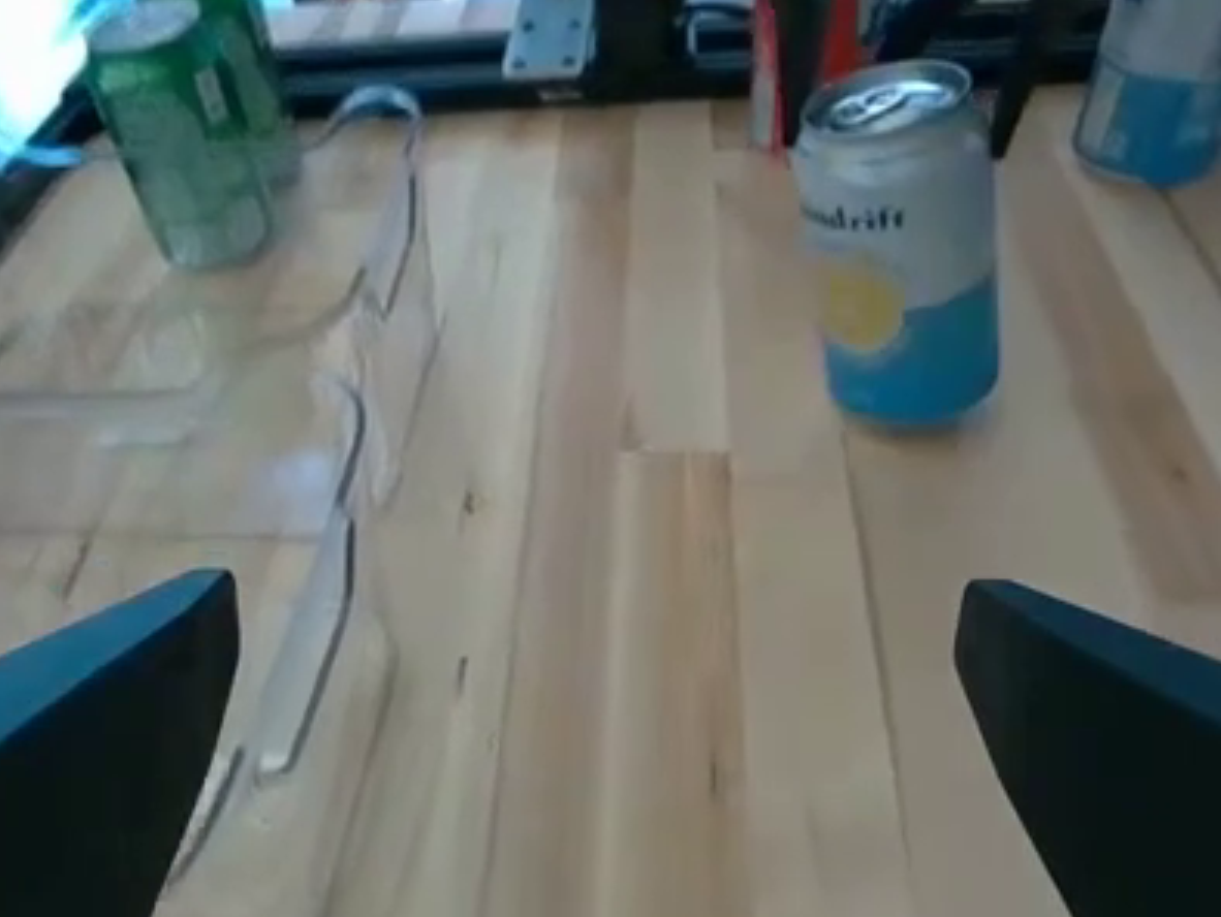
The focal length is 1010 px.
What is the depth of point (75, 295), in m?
0.53
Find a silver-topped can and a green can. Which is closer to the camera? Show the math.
Silver-topped can: pixel (890, 153), depth ~ 32.2 cm
Green can: pixel (153, 72), depth ~ 45.4 cm
Comparison: 32.2 < 45.4
Closer: silver-topped can
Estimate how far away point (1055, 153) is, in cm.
52.1
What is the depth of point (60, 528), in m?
0.41
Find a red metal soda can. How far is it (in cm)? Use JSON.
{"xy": [816, 20], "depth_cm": 47.8}
